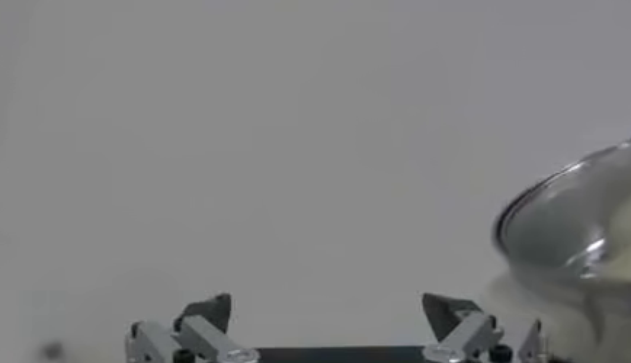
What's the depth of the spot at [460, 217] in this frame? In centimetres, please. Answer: 59.9 cm
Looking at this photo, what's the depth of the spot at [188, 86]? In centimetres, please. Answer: 57.2 cm
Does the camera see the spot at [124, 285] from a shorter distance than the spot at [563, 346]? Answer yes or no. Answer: no
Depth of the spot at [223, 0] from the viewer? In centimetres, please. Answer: 56.1 cm
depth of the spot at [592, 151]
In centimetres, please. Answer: 60.1 cm
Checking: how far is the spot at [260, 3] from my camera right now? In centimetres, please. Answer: 56.4 cm
